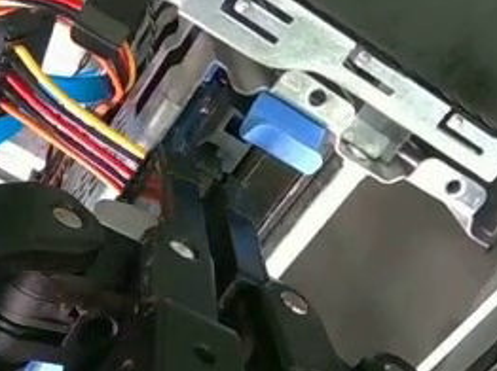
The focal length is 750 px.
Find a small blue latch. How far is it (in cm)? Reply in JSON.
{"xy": [277, 127], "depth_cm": 14.6}
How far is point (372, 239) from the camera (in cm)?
24.6
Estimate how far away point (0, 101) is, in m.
0.157
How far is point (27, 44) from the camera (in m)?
0.157
